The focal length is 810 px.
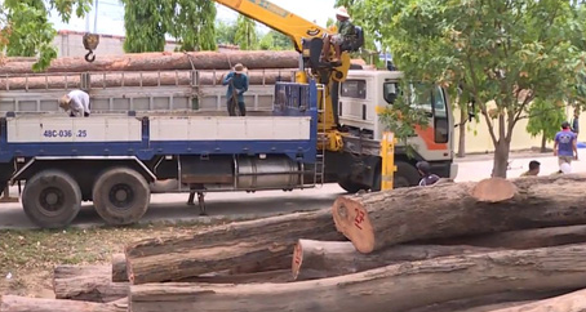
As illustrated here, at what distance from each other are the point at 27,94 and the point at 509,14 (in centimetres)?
911

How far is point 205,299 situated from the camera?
15.1 ft

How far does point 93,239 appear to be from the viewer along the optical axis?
11036 millimetres

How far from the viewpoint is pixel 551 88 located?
11.0m

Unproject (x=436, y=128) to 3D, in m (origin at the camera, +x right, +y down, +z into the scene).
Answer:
(2.34, -0.45, 13.22)

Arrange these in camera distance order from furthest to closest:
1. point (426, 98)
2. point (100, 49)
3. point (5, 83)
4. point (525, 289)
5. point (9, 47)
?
1. point (100, 49)
2. point (5, 83)
3. point (426, 98)
4. point (9, 47)
5. point (525, 289)

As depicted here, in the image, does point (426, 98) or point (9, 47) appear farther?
point (426, 98)

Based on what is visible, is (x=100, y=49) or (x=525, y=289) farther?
(x=100, y=49)

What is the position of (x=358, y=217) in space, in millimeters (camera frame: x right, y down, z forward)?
(403, 380, 5013)

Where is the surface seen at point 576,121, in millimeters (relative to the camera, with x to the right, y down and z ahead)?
(8407, -1018, 24208)

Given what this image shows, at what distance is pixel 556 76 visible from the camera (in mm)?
10721

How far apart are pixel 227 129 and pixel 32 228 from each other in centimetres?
325

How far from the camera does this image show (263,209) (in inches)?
541

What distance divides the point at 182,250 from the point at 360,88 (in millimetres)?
8661

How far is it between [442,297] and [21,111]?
12.1 meters

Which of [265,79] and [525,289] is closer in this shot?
[525,289]

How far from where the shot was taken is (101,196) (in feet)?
39.1

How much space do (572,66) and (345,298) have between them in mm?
7063

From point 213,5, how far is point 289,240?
56.0ft

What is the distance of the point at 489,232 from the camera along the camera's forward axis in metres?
5.47

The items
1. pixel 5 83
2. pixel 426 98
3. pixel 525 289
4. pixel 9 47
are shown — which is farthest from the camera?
pixel 5 83

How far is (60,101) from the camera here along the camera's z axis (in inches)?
553

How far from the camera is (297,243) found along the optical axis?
5.25m
